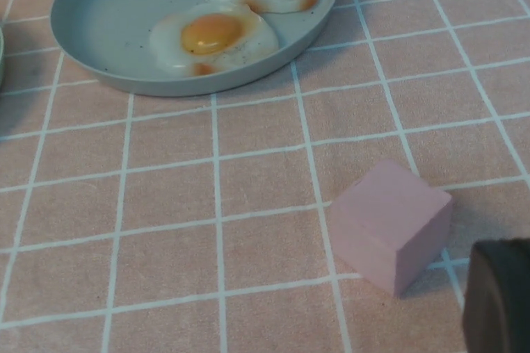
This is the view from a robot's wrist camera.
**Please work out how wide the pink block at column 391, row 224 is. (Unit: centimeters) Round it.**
To grasp the pink block at column 391, row 224, the gripper must open about 5 cm.

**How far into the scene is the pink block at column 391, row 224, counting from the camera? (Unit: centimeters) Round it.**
The distance from the camera to the pink block at column 391, row 224 is 24 cm.

